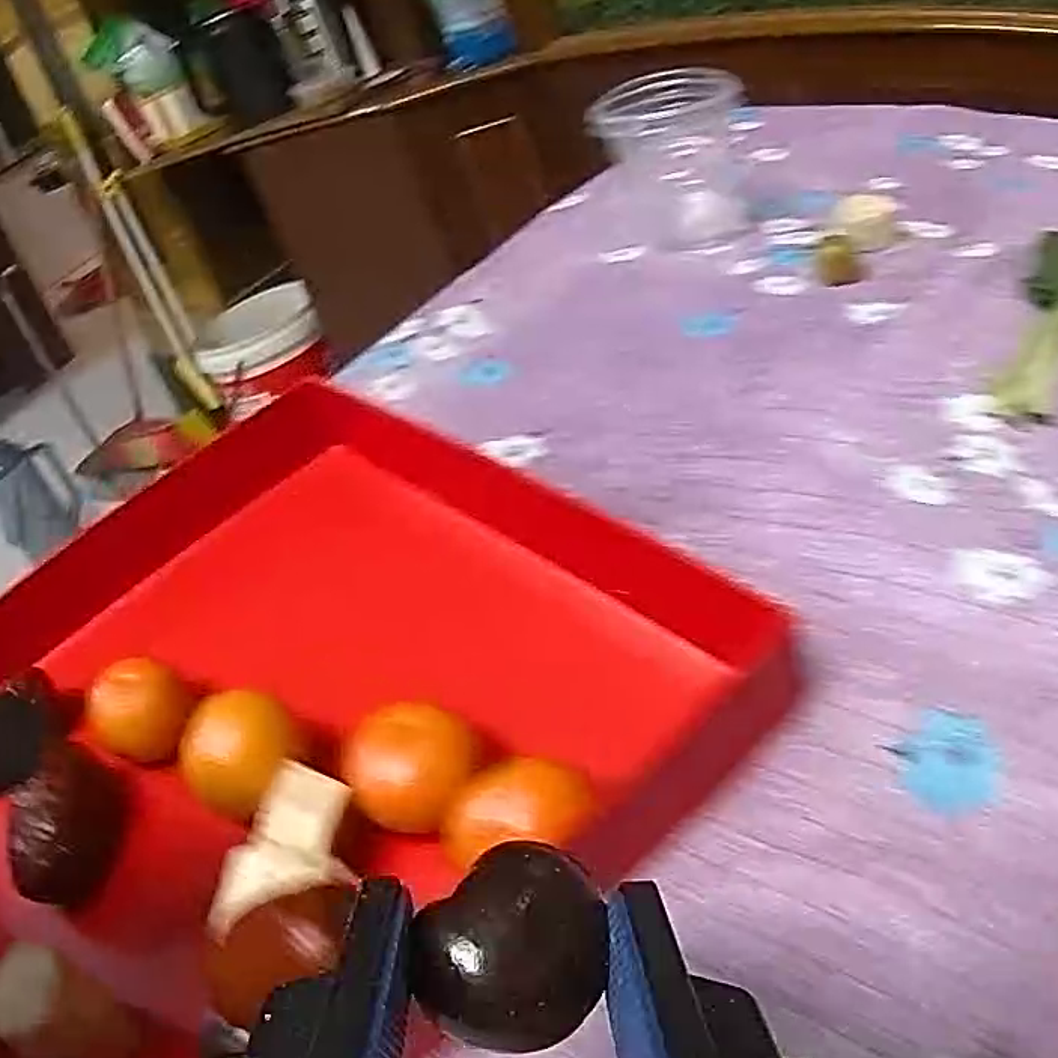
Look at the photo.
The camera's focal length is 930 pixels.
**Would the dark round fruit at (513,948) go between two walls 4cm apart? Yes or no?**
yes

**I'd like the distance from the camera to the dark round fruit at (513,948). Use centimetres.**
I'd estimate 11.0cm.

